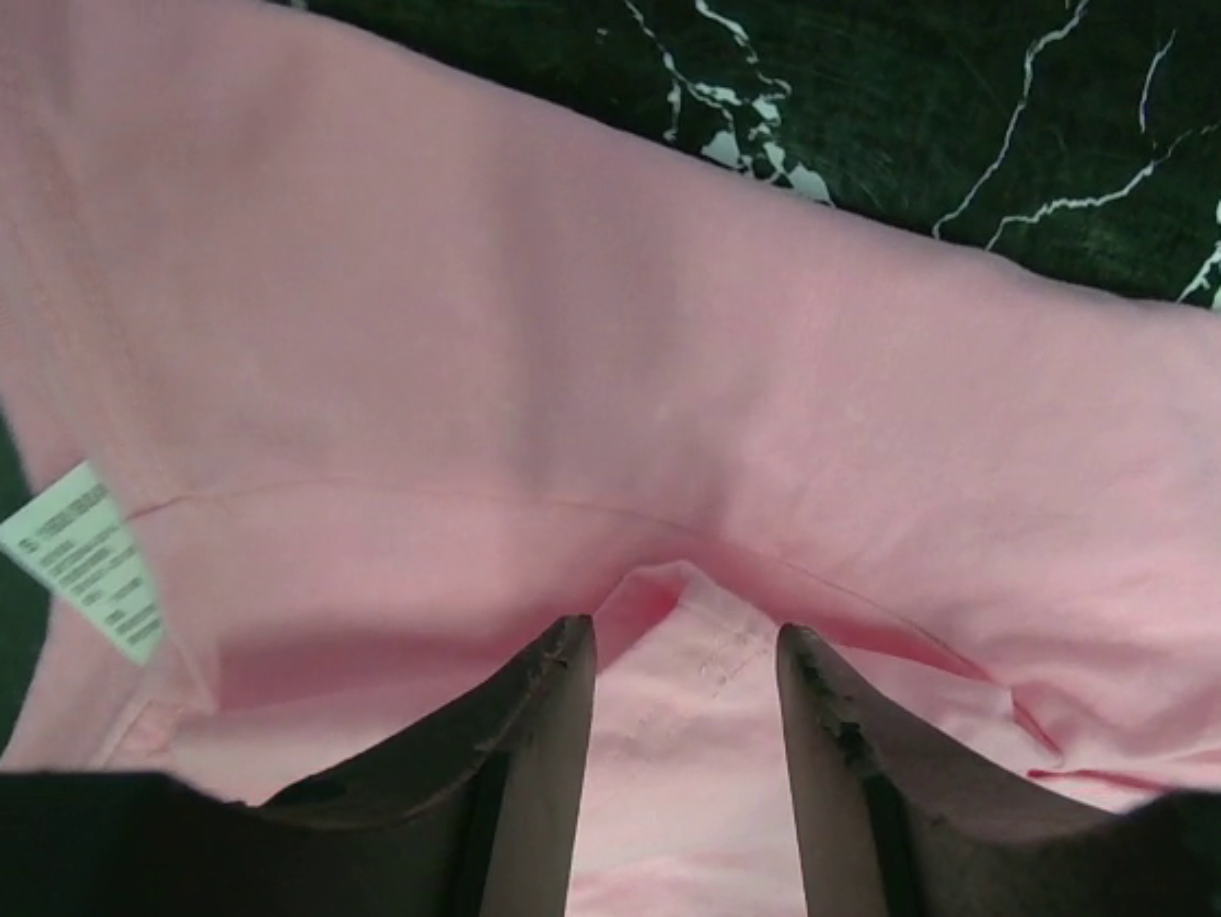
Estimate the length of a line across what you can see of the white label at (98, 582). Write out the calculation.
Actual size ≈ 3.8 cm
Endpoints: (35, 497), (151, 653)
Apparent size = √((151 − 35)² + (653 − 497)²) = 194 px
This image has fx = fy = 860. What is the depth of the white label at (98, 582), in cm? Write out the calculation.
Distance from the camera = focal length × actual size / apparent size = 860 × 3.8 / 194 = 16.8 cm
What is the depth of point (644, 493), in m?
0.18
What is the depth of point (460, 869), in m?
0.07
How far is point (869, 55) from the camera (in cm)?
15.6
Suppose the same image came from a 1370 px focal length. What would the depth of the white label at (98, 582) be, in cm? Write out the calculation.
Distance from the camera = focal length × actual size / apparent size = 1370 × 3.8 / 194 = 26.8 cm
